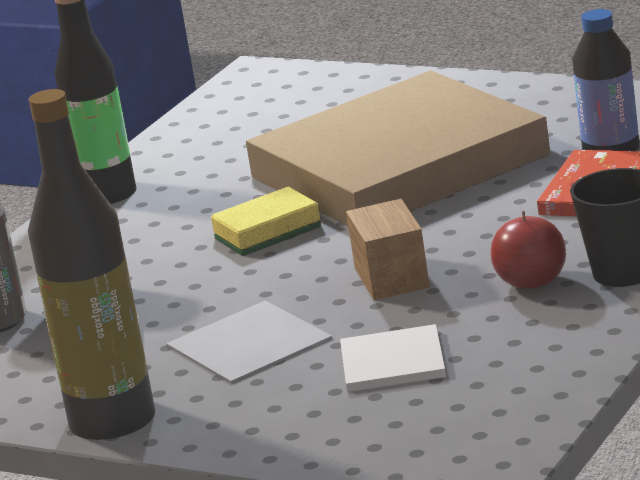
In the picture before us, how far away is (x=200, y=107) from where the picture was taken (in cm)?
291.6

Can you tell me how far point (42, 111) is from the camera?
7.057 feet

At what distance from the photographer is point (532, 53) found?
4.685 metres

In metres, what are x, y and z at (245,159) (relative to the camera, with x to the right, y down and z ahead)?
(-0.078, -0.084, 2.764)

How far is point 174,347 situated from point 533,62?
7.719ft

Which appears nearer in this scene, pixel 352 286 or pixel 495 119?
pixel 352 286

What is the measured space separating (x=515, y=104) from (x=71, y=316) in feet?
2.157

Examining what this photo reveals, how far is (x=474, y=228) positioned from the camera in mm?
2528

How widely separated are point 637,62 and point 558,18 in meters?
0.290

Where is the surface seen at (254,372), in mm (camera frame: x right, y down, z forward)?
(-57, 116, 2322)

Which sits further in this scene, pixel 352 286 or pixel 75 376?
pixel 352 286

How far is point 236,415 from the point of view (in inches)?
88.85

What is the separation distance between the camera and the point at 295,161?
2631 mm

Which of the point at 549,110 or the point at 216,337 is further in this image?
the point at 549,110

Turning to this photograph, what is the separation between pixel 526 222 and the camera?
2.374 meters

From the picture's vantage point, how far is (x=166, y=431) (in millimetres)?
2249

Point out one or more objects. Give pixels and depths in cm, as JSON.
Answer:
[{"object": "bottle", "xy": [604, 87], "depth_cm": 259.6}]

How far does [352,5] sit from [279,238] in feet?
8.290
